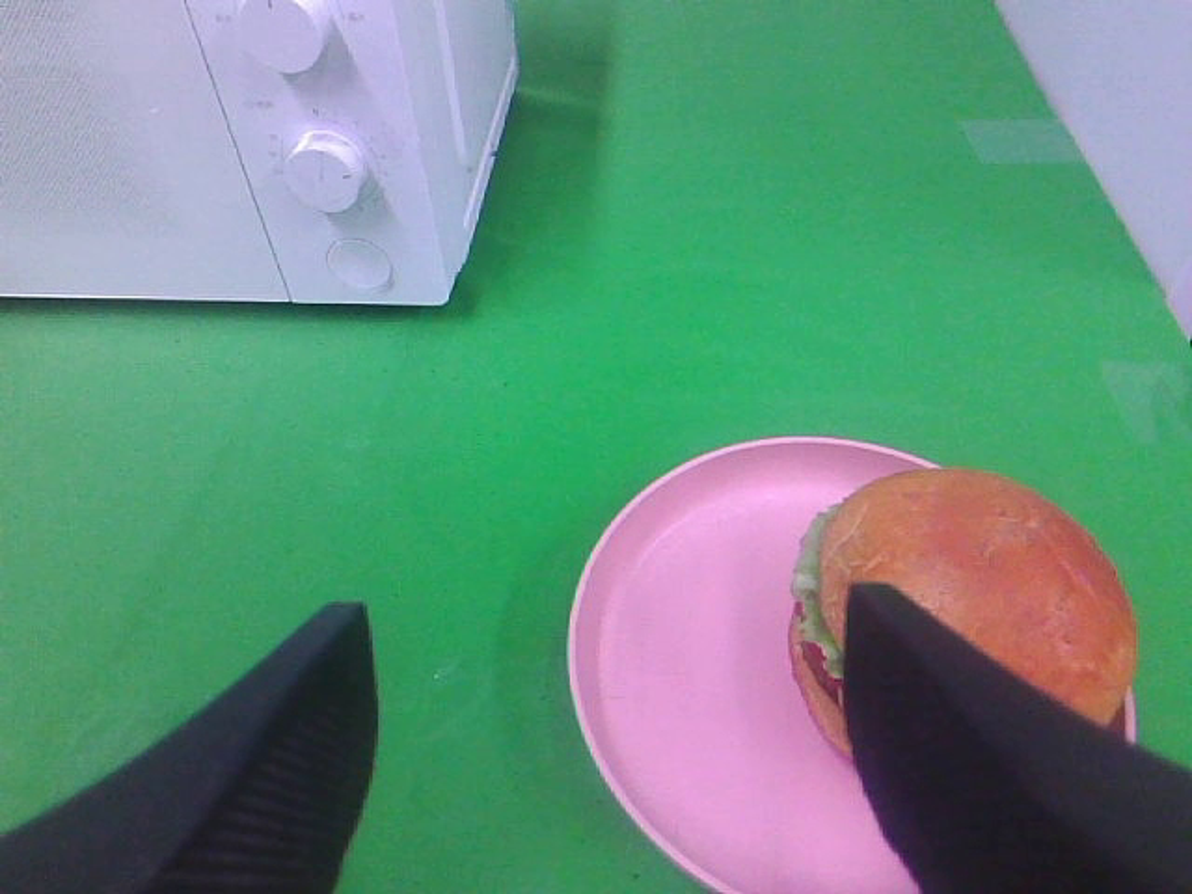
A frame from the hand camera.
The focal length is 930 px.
Q1. If the timer knob seen at (284, 32) stays put and the burger seen at (982, 550) is nudged sideways toward it, is the burger seen at (982, 550) nudged left or right?
A1. left

Q2. Would the timer knob seen at (284, 32) be on the left or right hand side of a person looking over the camera's shoulder?
A2. left

Q3. After flipping this image so left swaps with right, is the button seen at (362, 265) on the right or left?
A3. right

Q4. From the camera's view, can you rule out the burger seen at (982, 550) being to the left of the button seen at (362, 265)?
A4. yes

